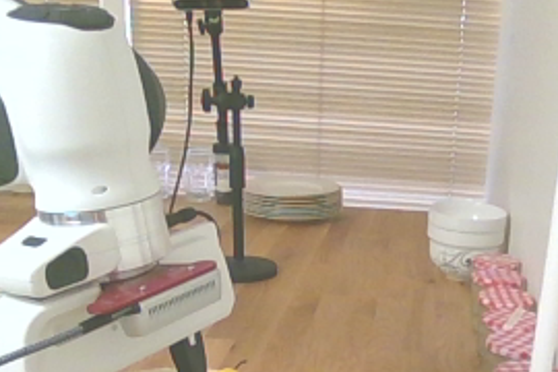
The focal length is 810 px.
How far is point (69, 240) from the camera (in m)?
0.538
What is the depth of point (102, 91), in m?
0.524
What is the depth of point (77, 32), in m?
0.513
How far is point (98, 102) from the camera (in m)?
0.524
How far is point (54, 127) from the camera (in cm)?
52.2
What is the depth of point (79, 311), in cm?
56.6
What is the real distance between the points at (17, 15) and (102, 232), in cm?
14.5
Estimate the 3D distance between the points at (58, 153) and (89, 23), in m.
0.085
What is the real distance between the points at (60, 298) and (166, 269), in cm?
9.6
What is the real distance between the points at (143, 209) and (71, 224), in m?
0.049
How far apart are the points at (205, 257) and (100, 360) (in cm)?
11.9
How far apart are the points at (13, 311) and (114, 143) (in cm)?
12.8
